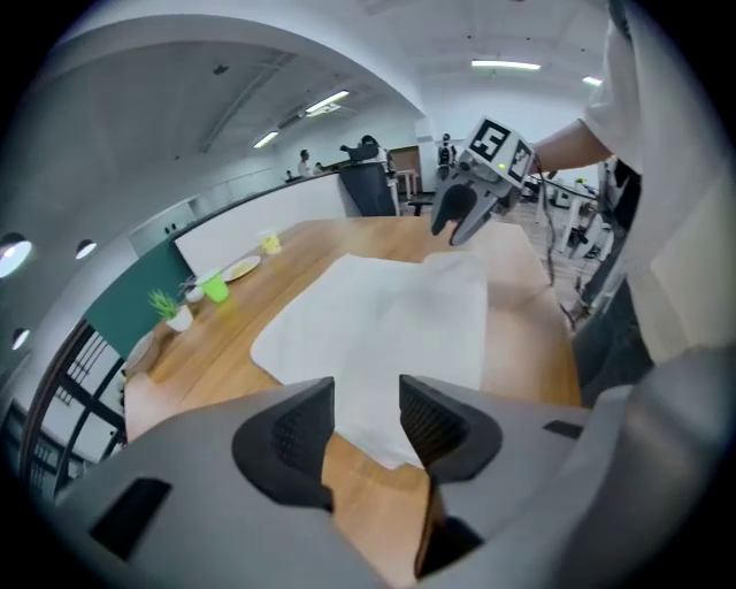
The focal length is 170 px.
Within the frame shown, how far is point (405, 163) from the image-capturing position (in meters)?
3.990

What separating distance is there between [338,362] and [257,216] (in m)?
0.792

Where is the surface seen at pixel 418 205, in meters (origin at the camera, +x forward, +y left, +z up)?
(1.376, -0.451, 0.770)

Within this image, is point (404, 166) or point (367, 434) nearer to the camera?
point (367, 434)

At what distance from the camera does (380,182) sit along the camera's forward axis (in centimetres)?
133.1

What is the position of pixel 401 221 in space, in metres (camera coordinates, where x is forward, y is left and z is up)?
(0.589, -0.129, 0.261)

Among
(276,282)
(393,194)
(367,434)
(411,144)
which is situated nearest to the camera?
(367,434)

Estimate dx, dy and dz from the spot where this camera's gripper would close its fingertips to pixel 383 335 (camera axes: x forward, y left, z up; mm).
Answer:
(123, -16, -4)

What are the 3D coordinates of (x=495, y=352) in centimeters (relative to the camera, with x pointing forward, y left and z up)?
(17.8, -15.9, -7.3)

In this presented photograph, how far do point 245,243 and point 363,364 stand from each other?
0.767 metres

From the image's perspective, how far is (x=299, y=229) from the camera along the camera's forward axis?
758 millimetres

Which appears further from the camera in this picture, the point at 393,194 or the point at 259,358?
the point at 393,194

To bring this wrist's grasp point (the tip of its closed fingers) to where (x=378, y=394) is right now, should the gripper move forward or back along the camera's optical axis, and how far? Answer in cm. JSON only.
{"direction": "forward", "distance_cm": 6.3}

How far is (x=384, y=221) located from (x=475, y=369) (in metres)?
0.583

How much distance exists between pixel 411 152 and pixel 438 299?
17.233 feet

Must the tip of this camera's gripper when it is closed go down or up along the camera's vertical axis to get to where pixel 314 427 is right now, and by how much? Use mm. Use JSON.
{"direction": "down", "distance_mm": 23}

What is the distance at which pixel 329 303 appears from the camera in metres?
0.306

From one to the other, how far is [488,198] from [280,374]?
38.9 centimetres

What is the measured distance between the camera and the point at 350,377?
0.193 m

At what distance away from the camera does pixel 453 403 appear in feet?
0.229

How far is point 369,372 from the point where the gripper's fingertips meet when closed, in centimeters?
9.4

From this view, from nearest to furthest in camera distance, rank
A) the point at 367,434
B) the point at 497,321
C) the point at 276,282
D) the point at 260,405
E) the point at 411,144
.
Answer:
the point at 260,405
the point at 367,434
the point at 497,321
the point at 276,282
the point at 411,144

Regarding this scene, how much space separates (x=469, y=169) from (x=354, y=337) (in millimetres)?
306

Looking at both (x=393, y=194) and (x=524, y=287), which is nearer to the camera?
(x=524, y=287)

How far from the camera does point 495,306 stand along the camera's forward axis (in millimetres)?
230

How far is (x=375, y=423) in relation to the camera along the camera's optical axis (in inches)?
5.87

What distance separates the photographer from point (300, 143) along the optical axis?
4.014 metres
